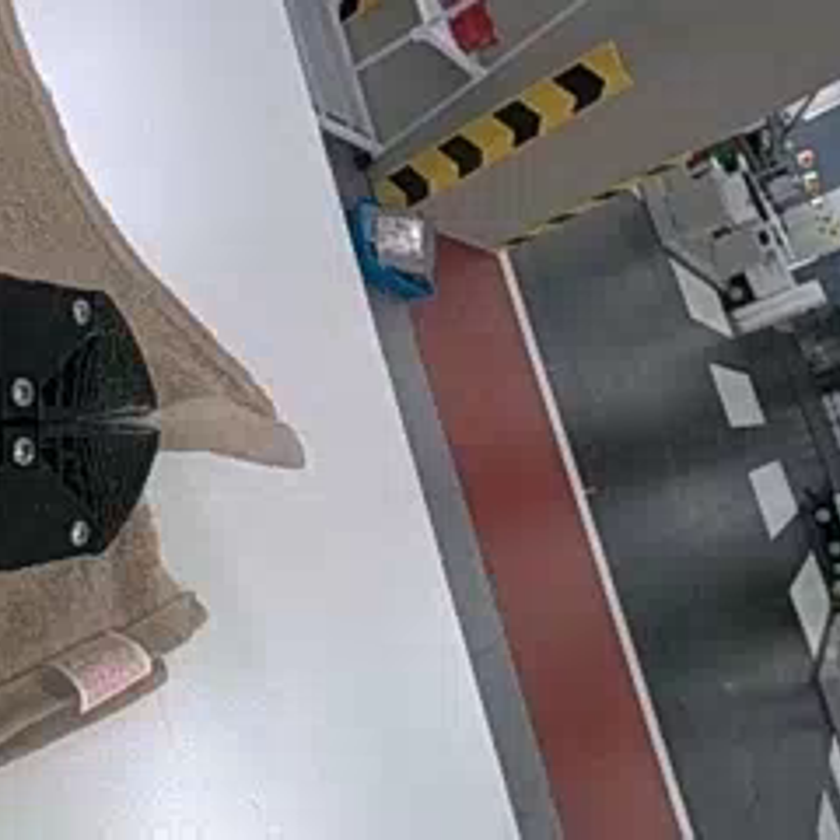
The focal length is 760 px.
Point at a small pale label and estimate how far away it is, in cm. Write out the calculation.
Location: (106, 663)
Opposite edges: (74, 685), (139, 645)
Span in pixels = sqrt((139 - 74)^2 + (685 - 645)^2) = 76 px
Actual span: about 2.9 cm
Depth = focal length * actual span / span in pixels = 760 * 2.9 / 76 = 29.0 cm
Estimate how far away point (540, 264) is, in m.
3.616
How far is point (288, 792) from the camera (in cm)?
33.3
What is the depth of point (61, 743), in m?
0.260
